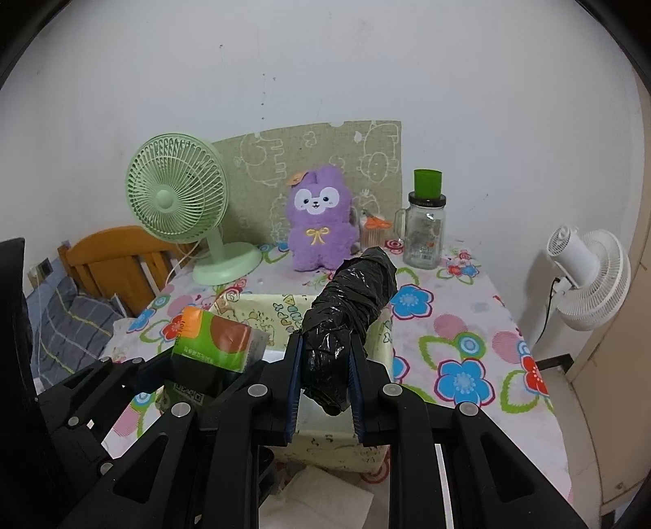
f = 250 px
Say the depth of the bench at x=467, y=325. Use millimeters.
327 mm
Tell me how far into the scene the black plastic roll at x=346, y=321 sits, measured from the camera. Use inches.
4.7 in
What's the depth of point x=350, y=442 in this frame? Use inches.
5.4 in
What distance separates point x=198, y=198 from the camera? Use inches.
14.5 in
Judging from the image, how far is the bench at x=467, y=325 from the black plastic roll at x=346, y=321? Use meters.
0.296 m
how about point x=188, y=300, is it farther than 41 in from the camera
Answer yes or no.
No
